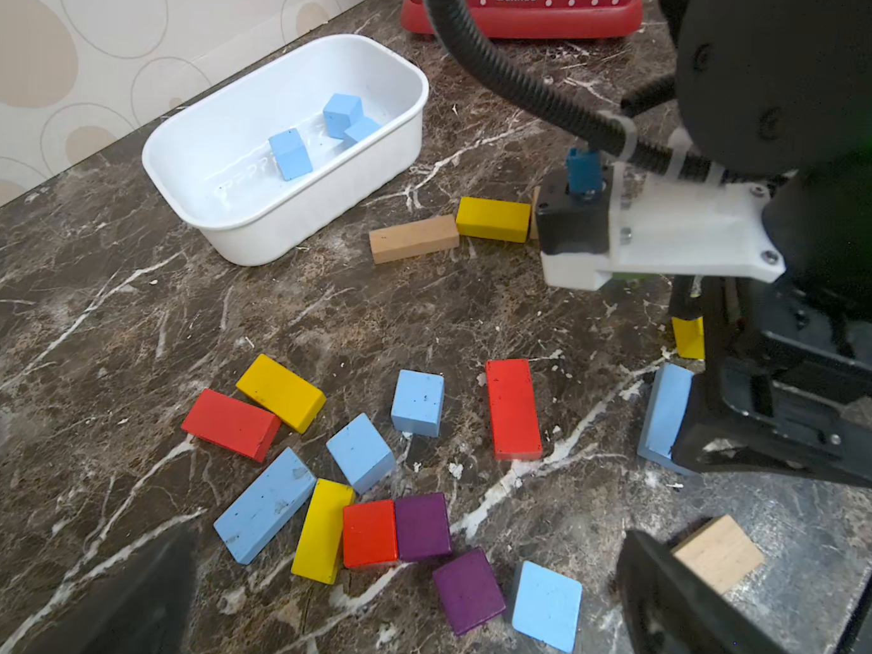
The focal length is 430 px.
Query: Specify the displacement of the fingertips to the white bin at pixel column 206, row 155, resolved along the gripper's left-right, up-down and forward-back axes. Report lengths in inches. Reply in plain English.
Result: 7.8 inches to the left, 1.0 inches up and 14.9 inches forward to get there.
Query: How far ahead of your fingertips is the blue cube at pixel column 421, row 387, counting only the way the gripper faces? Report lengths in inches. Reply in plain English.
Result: About 6.3 inches, forward only.
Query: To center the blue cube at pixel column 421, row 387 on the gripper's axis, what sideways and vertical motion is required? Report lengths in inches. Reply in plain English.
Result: In gripper coordinates, pointing the fingers straight at the blue cube at pixel column 421, row 387 calls for a shift of 0.4 inches to the right and 3.0 inches down.
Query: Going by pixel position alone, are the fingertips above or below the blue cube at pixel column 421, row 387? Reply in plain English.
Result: In the picture, the fingertips are below the blue cube at pixel column 421, row 387.
